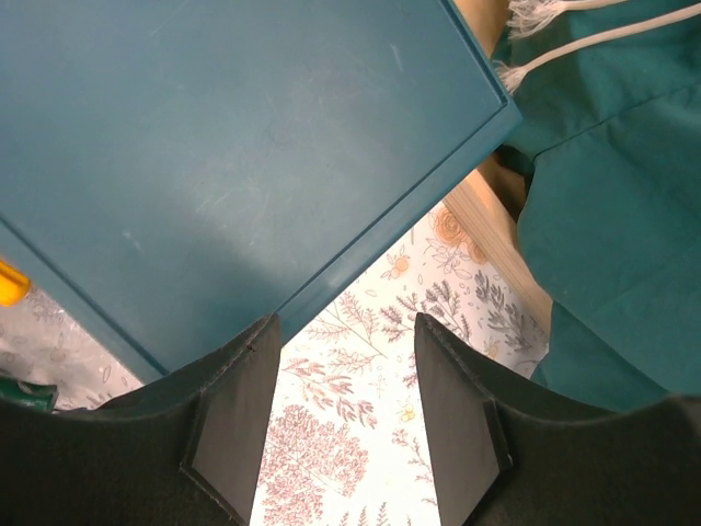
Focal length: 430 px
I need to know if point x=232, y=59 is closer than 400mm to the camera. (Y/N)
Y.
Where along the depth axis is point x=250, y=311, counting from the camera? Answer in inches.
Approximately 7.6in.
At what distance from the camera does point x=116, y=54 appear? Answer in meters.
Approximately 0.169m.
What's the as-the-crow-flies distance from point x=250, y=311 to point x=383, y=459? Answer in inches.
Approximately 10.8in.
